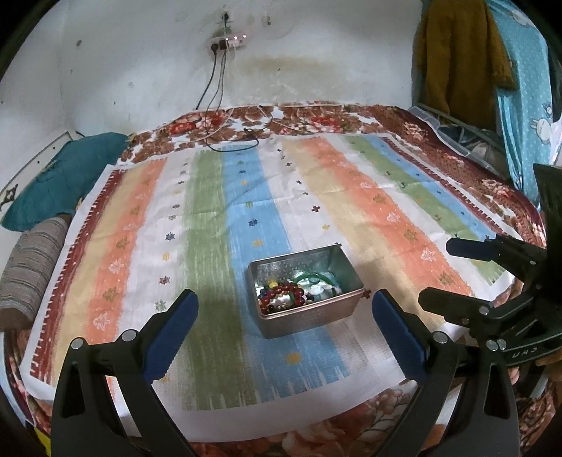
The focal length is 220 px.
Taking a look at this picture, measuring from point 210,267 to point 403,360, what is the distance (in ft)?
1.137

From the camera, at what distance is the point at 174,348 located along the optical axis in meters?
0.078

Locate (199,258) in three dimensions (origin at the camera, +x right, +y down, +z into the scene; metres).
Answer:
(-0.158, 0.050, 0.377)

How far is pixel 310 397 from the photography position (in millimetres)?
203

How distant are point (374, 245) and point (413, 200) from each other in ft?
0.846

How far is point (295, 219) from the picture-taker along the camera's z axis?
462 millimetres

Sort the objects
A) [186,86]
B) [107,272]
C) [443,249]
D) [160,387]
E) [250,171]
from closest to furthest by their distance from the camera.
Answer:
[160,387], [107,272], [443,249], [250,171], [186,86]

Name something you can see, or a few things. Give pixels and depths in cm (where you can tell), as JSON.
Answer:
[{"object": "striped cloth", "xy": [245, 210], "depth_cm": 48.6}, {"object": "floral blanket", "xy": [316, 119], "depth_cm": 92.8}, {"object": "striped bolster", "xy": [31, 266]}, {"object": "teal pillow", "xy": [63, 179]}, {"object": "rectangular metal tin", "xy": [309, 318], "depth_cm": 26.4}]

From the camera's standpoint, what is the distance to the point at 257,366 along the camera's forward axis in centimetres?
23.9

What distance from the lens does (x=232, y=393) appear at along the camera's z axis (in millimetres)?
207

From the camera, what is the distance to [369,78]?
95.5 cm

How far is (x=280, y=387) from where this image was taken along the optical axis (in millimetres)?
215

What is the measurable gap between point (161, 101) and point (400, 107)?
1.423m

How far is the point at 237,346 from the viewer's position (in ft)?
0.855

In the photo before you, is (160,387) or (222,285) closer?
(160,387)

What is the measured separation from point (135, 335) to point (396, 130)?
4.113 feet

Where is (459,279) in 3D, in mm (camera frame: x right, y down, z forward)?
(363, 99, 331)

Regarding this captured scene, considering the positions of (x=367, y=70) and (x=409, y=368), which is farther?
(x=367, y=70)
